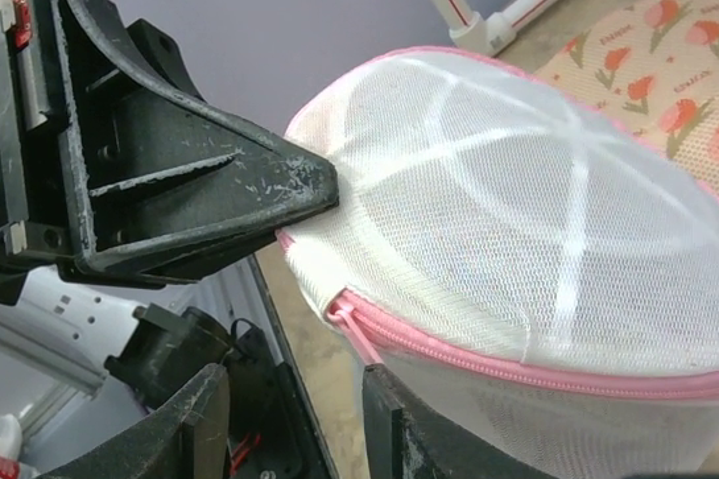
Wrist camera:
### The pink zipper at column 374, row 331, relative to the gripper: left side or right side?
Right.

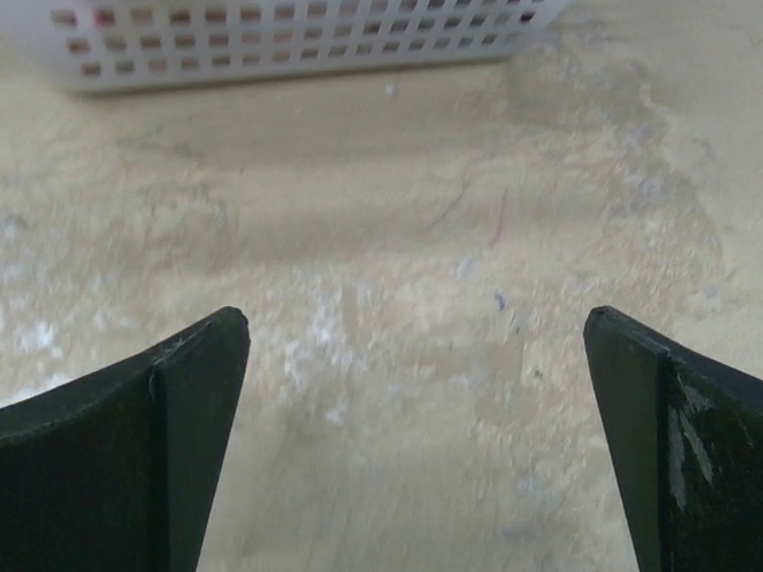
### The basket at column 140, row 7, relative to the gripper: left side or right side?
Left.

